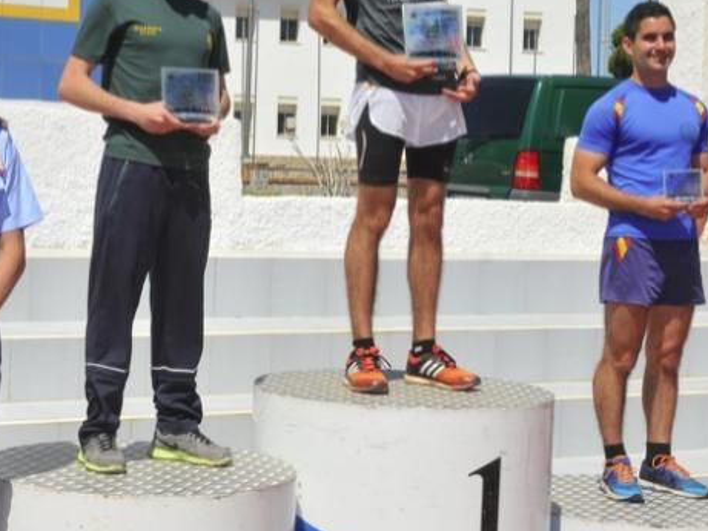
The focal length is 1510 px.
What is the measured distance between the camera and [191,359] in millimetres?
5088

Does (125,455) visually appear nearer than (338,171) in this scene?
Yes

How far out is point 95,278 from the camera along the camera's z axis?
4.88 meters

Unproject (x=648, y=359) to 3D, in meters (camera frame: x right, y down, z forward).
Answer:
(1.18, 0.38, 6.20)

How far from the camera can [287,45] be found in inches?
2658

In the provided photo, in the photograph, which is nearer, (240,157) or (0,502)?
(0,502)

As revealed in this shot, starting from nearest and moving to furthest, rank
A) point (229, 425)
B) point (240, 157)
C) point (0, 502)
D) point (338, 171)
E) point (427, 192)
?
point (0, 502) → point (427, 192) → point (229, 425) → point (240, 157) → point (338, 171)

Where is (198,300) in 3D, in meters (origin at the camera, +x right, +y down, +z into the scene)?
(-0.52, 0.12, 5.07)

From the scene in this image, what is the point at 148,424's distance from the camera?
22.9 ft

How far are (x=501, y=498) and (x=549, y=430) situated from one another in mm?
340

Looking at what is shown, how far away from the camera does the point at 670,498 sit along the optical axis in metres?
6.10

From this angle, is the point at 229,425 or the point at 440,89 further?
the point at 229,425

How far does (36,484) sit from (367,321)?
1.45 metres

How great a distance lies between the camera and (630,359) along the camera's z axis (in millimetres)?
6078

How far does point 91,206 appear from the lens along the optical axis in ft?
28.9

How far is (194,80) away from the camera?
4767mm

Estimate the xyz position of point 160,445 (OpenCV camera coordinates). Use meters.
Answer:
(-0.66, 0.61, 5.13)

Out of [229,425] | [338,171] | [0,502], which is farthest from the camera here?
[338,171]

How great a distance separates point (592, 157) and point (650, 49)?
0.48 meters

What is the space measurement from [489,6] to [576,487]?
66.0 m

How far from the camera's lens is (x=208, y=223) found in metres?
5.13

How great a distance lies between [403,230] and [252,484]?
538 centimetres

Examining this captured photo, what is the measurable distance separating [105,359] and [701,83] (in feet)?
34.5
